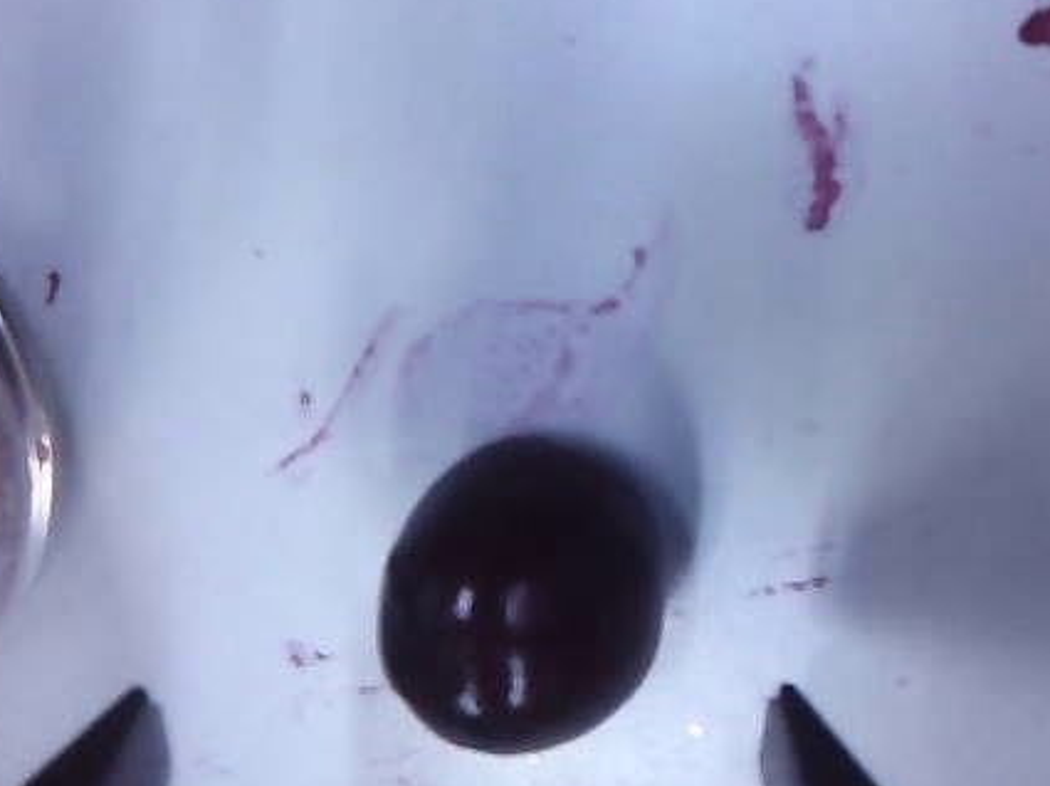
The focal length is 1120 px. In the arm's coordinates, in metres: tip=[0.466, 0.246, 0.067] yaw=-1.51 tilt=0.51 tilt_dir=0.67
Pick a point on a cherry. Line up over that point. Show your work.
Cherry: at (525, 594)
Spot straight below the gripper: (496, 654)
Gap right in the picture ≈ 0.002 m
Gap up in the picture ≈ 0.005 m
Picture right, in the arm's axes = (cos(yaw), sin(yaw)) = (cos(-1.51), sin(-1.51)) = (0.061, -0.998)
Picture up, in the arm's axes = (-sin(yaw), cos(yaw)) = (0.998, 0.061)
Move = gap right · picture right + gap up · picture up = 0.002 · (0.061, -0.998) + 0.005 · (0.998, 0.061) = (0.005, -0.002) m
Target = tip + move = (0.466, 0.246) + (0.005, -0.002) = (0.471, 0.244) m
Distance to move = √(0.005² + (-0.002)²) = 0.005 m
Already lined up (within 0.02 m)? 0.005 < 0.02, so yes
